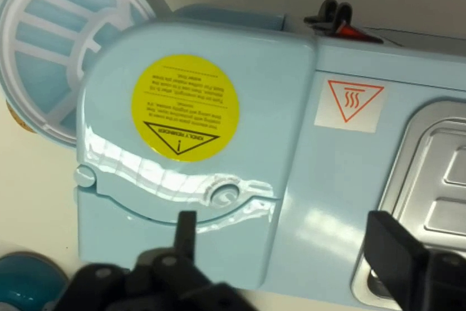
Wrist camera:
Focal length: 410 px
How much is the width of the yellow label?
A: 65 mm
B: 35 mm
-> A
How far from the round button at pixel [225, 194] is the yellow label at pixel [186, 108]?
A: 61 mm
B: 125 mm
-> A
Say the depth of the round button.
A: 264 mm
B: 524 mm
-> A
